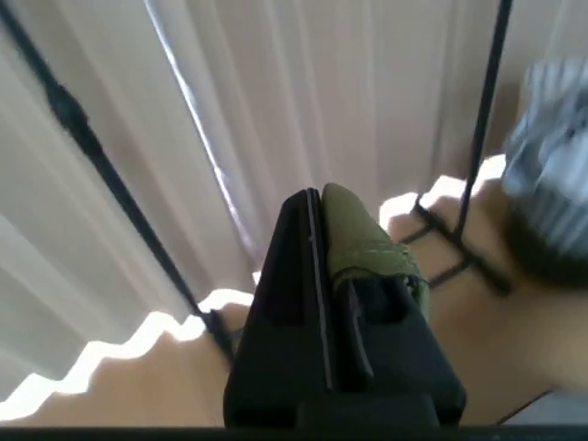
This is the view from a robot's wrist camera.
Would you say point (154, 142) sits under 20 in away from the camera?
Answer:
No.
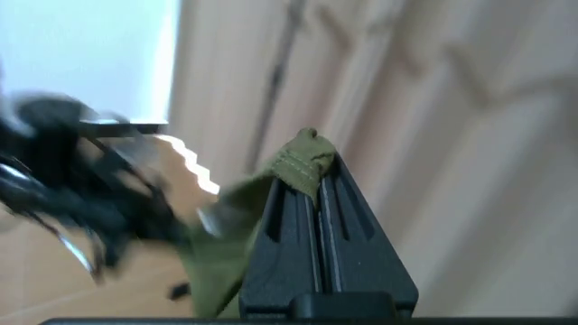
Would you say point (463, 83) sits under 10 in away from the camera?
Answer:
No.
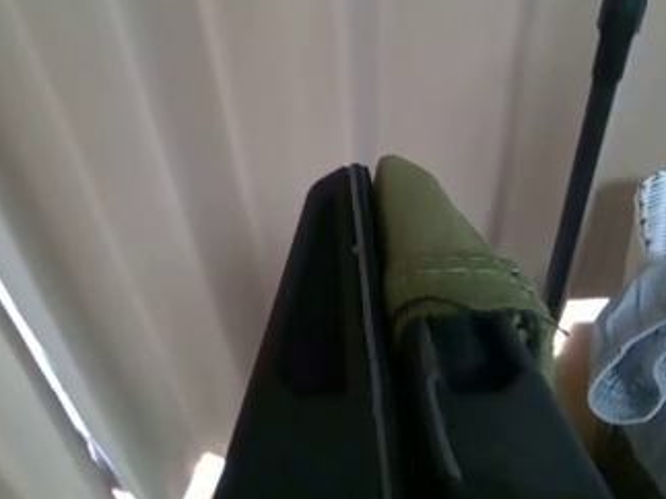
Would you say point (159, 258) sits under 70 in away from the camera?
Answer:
Yes.
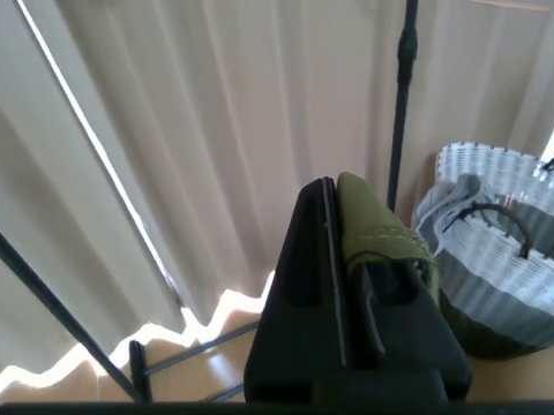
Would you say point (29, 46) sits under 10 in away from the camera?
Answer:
No.
